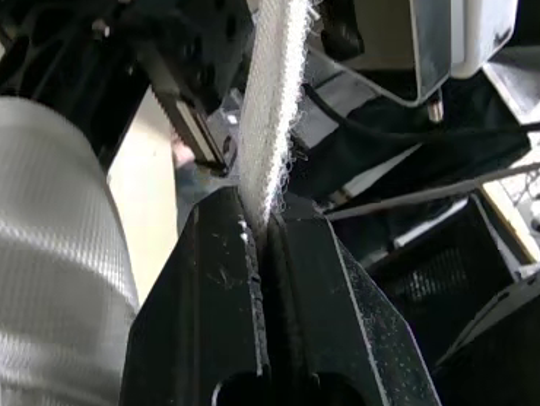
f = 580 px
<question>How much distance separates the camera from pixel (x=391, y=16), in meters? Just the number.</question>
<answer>0.111</answer>
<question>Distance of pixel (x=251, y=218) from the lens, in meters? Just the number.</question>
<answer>0.083</answer>
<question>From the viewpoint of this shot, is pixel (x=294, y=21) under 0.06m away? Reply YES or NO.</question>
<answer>NO</answer>
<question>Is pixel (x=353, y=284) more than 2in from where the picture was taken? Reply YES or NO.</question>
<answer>YES</answer>
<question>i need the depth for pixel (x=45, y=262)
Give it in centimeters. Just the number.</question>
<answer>8.4</answer>
